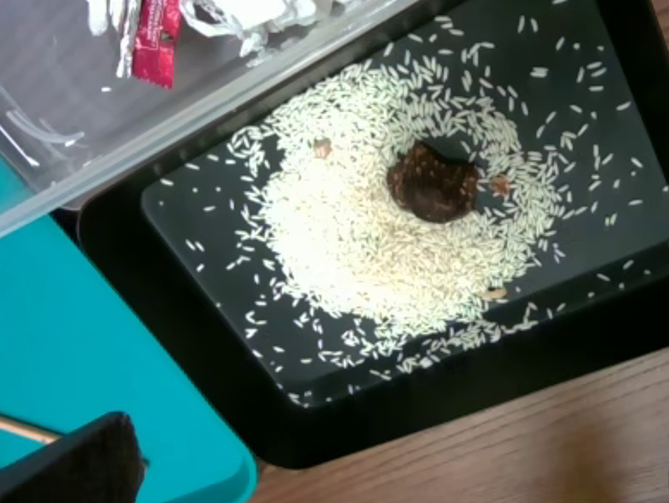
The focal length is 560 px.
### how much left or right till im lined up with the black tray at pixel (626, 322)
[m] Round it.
0.11 m right, more or less.

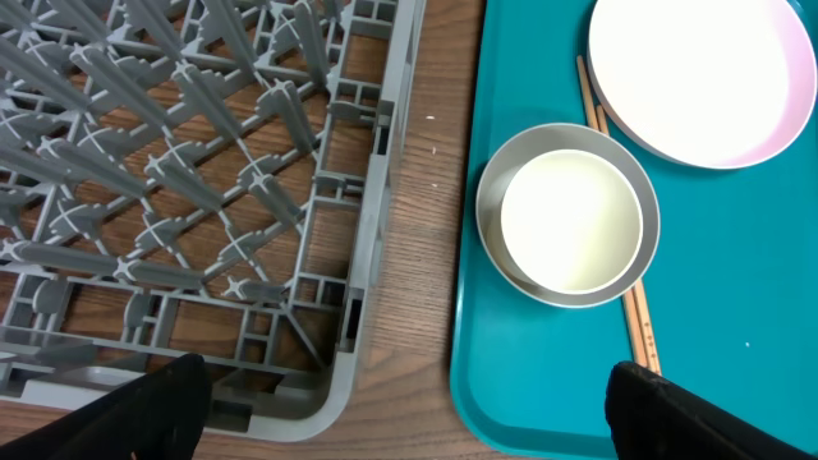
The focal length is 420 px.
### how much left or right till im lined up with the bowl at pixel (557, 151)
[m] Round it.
0.08 m right, more or less.

